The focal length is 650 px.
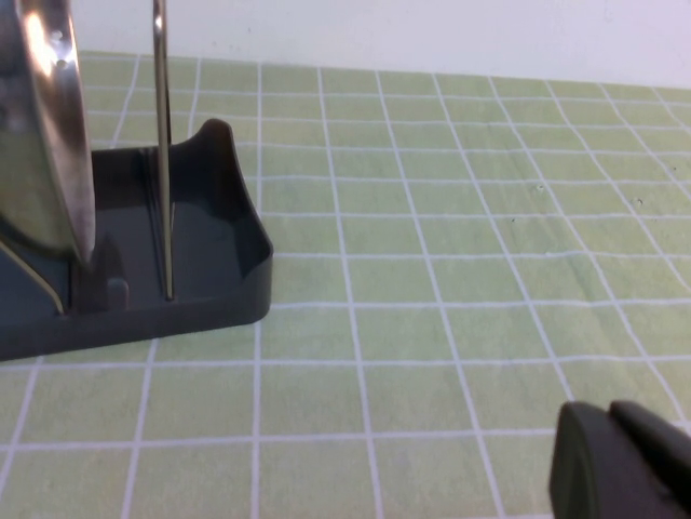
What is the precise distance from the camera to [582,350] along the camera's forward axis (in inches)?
16.02

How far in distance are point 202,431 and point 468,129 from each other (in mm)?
386

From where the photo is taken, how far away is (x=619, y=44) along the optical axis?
687 mm

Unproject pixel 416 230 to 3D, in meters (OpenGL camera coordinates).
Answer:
(0.053, 0.031, -0.480)

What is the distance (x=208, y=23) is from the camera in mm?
627

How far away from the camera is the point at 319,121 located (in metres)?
0.58

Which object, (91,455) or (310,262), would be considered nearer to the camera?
(91,455)

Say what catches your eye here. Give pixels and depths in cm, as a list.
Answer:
- rack [205,269]: 43.1 cm

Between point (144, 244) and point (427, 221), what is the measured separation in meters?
0.20

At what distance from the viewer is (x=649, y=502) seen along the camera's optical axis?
0.09m

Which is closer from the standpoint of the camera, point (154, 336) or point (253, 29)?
point (154, 336)

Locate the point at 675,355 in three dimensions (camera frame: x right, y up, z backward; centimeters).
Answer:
(20.6, -5.0, -41.0)

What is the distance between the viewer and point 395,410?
0.36m

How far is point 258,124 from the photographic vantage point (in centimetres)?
56.5

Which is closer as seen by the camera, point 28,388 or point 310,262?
point 28,388

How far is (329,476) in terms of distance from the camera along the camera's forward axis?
32.6cm

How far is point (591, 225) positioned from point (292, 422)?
0.29 metres

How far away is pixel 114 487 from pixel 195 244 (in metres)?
0.18
